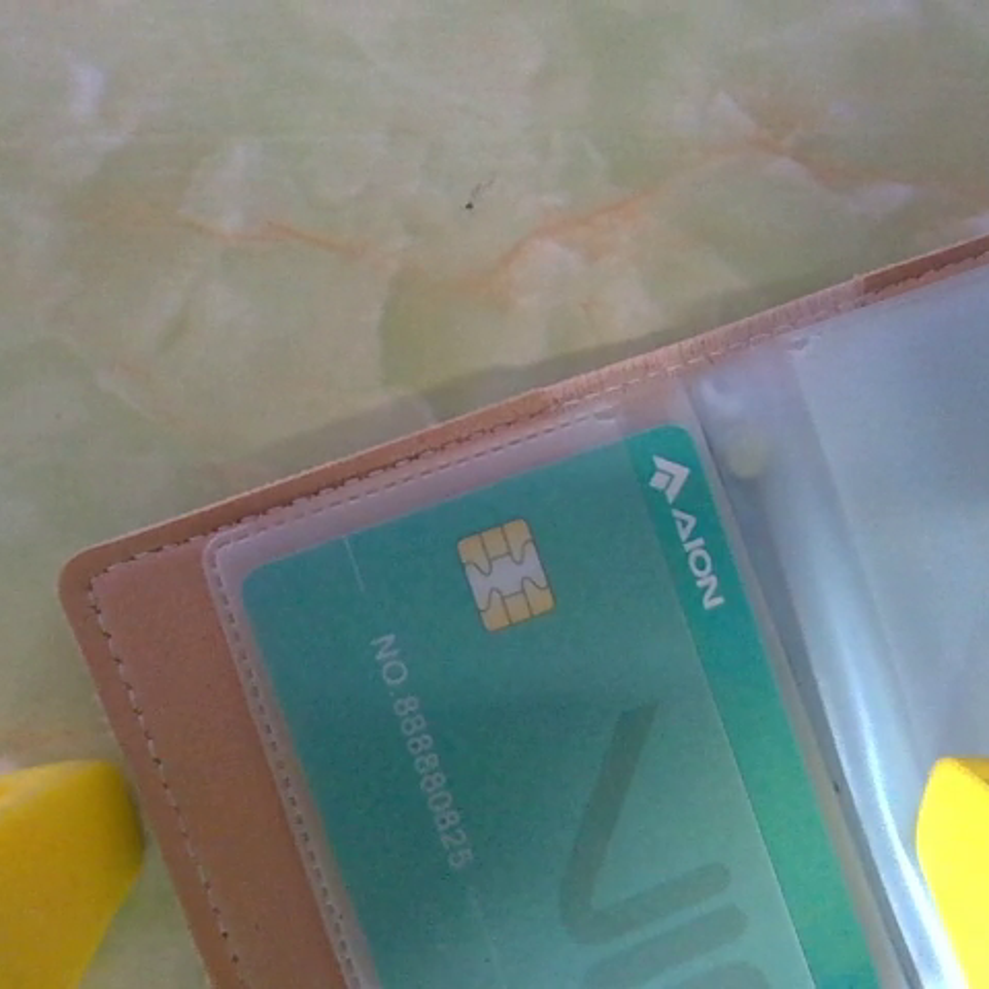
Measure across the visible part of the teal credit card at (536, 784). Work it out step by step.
Actual span ~ 5.4 cm
Endpoints: (332, 853), (779, 702)
Apparent span = sqrt((779 - 332)**2 + (853 - 702)**2) = 472 px
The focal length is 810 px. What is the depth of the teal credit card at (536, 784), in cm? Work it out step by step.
Distance = focal length * actual span / apparent span = 810 * 5.4 / 472 = 9.3 cm
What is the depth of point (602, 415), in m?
0.095
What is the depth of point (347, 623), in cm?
8.9
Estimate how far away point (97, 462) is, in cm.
9.4
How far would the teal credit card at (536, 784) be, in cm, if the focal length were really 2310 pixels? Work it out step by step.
Distance = focal length * actual span / apparent span = 2310 * 5.4 / 472 = 26.4 cm
